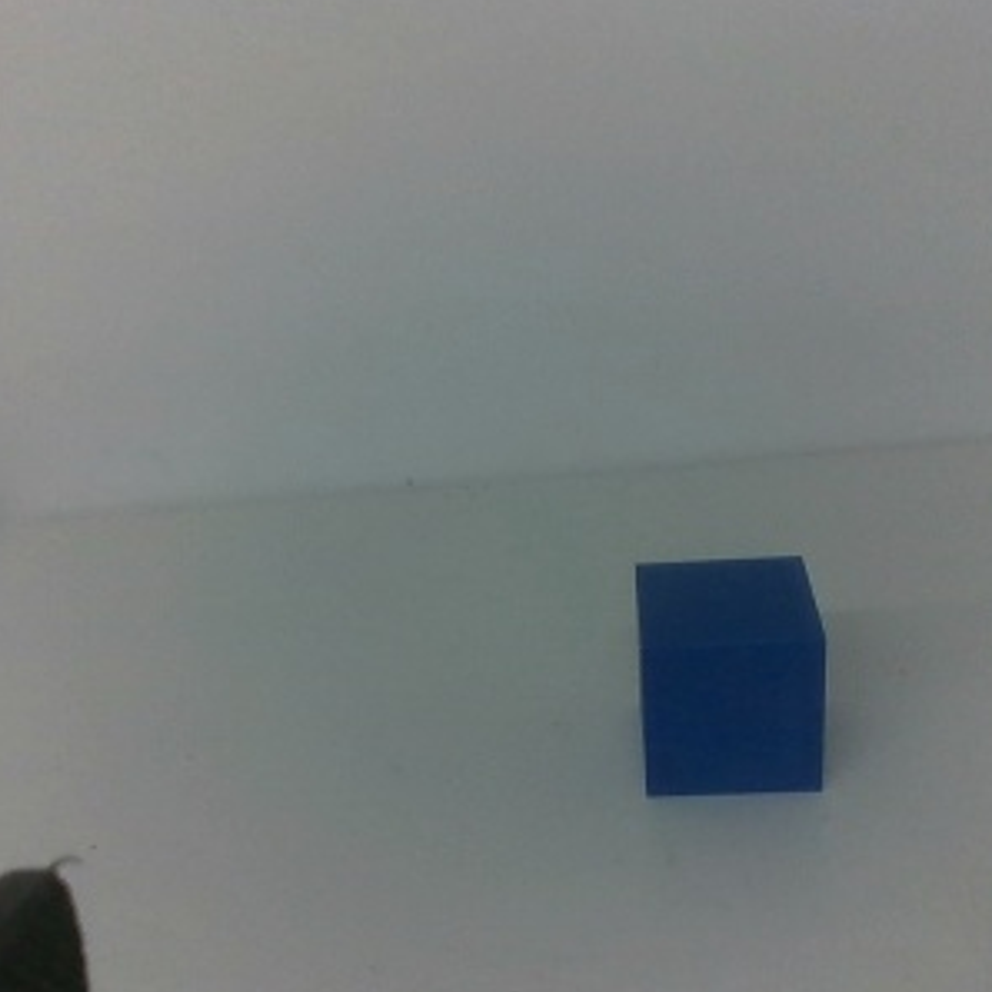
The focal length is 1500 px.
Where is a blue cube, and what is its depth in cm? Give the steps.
Position in the image: (730, 617)
Edge pixels: (727, 559), (738, 789)
Span in the image = √((738 - 727)² + (789 - 559)²) = 230 px
Real span ≈ 6.6 cm
Depth = focal length × real span / span in the image = 1500 × 6.6 / 230 = 43.0 cm
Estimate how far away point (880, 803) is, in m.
0.420
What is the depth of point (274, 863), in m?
0.422
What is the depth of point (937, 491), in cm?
59.3
